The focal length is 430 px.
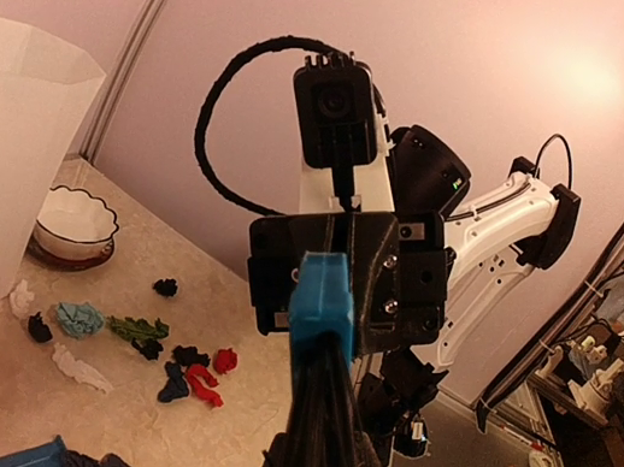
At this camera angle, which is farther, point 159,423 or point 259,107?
point 259,107

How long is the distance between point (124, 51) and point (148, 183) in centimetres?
29.1

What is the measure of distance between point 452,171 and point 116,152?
80.8 centimetres

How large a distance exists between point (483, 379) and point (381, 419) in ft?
1.04

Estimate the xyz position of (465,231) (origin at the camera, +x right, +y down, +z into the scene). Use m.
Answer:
(0.135, -0.002, 0.358)

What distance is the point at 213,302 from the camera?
2.196ft

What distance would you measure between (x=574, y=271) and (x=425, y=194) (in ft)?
1.95

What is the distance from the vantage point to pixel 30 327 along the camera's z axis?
40.7 cm

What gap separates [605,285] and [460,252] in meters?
0.54

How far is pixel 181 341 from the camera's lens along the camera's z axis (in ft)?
1.82

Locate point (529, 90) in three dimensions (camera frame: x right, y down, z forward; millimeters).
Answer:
(373, -247, 640)

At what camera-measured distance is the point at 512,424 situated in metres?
0.84

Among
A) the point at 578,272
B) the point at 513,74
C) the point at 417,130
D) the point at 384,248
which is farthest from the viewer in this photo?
the point at 578,272

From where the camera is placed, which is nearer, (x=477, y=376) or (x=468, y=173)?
(x=468, y=173)

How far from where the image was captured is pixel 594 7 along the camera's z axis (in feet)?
1.86

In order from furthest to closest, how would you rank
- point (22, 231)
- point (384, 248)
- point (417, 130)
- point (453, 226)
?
point (22, 231), point (453, 226), point (417, 130), point (384, 248)

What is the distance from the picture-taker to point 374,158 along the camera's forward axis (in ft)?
0.64

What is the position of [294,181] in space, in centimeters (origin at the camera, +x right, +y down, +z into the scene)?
(-3.2, -9.7, 78.8)

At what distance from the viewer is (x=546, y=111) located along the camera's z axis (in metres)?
0.64

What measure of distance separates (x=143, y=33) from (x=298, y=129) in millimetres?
393

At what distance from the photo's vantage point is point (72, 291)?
50.6 cm

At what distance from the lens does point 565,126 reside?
25.08 inches

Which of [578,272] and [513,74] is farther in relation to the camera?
[578,272]
